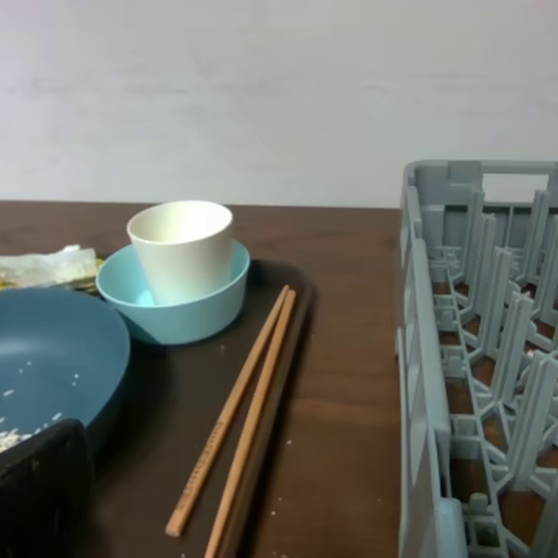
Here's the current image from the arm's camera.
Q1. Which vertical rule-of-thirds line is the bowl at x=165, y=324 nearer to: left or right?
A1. left

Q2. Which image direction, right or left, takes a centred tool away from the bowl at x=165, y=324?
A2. right

